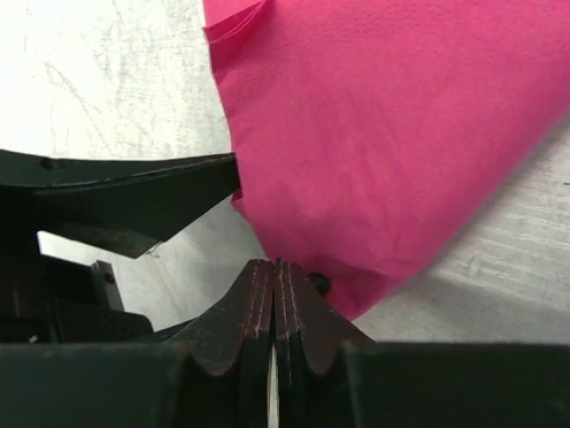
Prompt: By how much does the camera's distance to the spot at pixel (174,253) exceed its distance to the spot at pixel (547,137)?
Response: Approx. 13.7 cm

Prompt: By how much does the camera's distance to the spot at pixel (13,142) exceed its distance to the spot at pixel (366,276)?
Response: Approx. 28.2 cm

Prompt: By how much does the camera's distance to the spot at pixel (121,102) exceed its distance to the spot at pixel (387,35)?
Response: Approx. 14.6 cm

